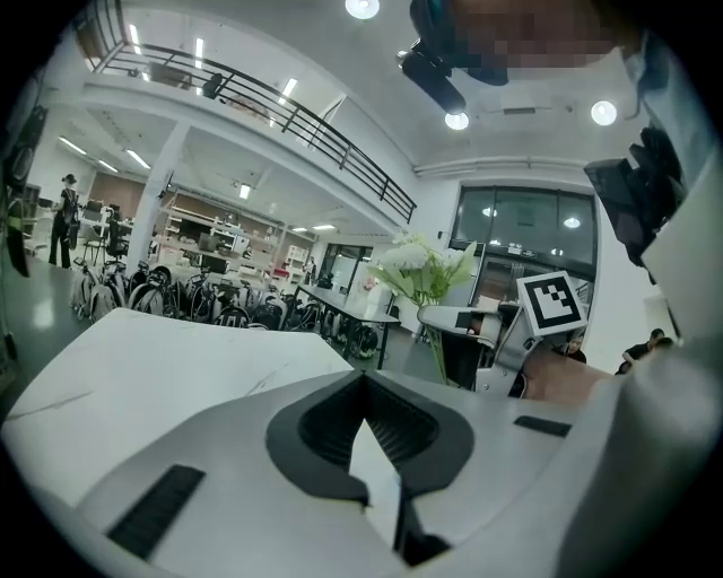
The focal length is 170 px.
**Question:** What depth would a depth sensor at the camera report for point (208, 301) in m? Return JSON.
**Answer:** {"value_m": 1.39}

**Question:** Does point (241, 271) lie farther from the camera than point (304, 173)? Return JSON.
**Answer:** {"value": true}

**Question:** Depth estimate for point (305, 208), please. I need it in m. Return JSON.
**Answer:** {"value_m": 4.21}

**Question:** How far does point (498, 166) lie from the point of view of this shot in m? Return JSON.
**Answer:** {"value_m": 2.93}

